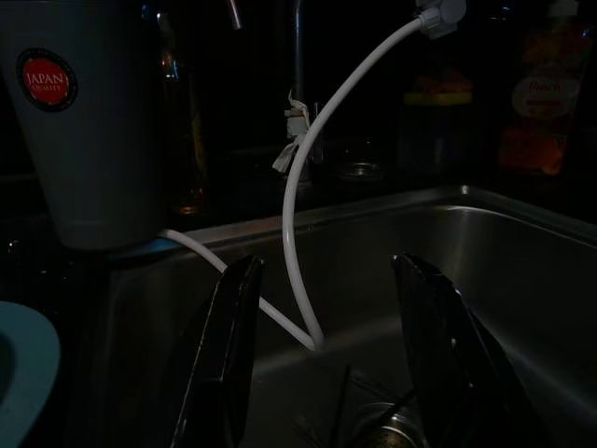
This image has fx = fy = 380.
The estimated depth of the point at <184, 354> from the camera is 7.0 centimeters.
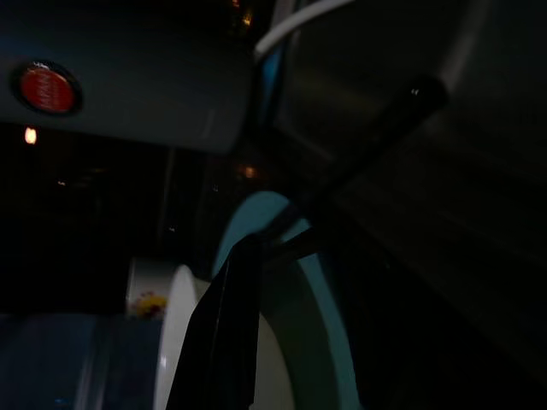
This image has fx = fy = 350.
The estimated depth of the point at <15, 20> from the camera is 26.1 centimeters.
